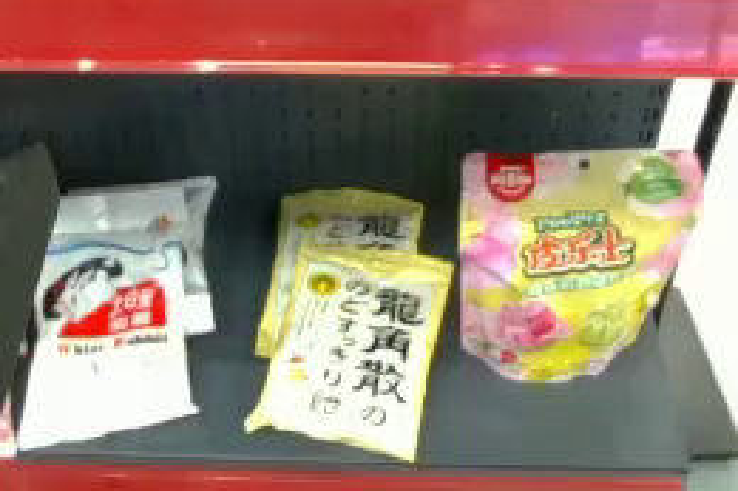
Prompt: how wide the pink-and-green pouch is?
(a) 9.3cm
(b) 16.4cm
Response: b

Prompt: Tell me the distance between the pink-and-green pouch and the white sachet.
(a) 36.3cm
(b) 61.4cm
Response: a

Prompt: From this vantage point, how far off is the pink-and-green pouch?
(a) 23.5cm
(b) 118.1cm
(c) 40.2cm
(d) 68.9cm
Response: d

